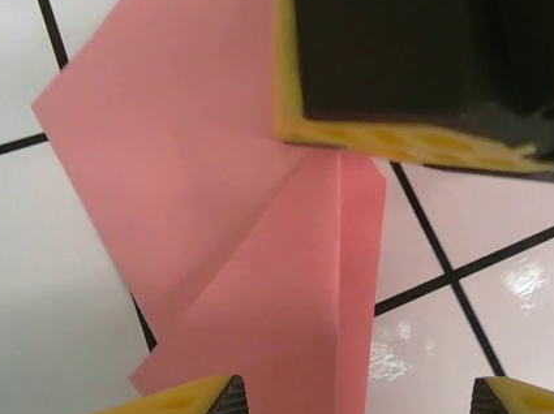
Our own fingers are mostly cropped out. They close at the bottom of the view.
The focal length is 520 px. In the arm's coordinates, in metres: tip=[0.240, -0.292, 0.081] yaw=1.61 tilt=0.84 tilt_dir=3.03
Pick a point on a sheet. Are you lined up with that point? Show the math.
Sheet: pixel (226, 185)
Spot straight below the gripper: (319, 404)
Error right in the picture ~ -0.035 m
Error up in the picture ~ 0.071 m
Picture right, in the arm's axes = (cos(yaw), sin(yaw)) = (cos(1.61), sin(1.61)) = (-0.039, 0.999)
Picture up, in the arm's axes = (-sin(yaw), cos(yaw)) = (-0.999, -0.039)
Move = error right * picture right + error up * picture up = -0.035 * (-0.039, 0.999) + 0.071 * (-0.999, -0.039) = (-0.070, -0.038) m
Target = tip + move = (0.240, -0.292) + (-0.070, -0.038) = (0.170, -0.330) m
Distance to move = sqrt((-0.070)**2 + (-0.038)**2) = 0.080 m
Lined up (within 0.02 m)? 0.080 >= 0.02, so no
